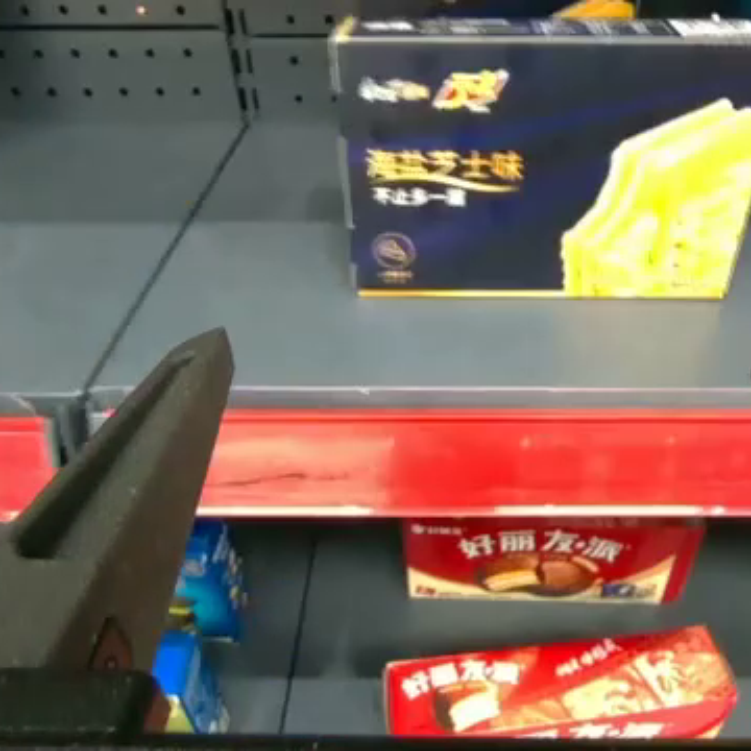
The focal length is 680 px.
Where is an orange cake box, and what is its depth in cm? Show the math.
Position in the image: (622, 687)
Opposite edges: (384, 682), (733, 682)
Span in pixels = 733 - 384 = 349 px
Physical span ≈ 25.0 cm
Distance = focal length × physical span / span in pixels = 680 × 25.0 / 349 = 48.7 cm
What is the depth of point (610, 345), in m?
0.273
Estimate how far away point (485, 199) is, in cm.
26.9
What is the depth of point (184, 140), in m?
0.436
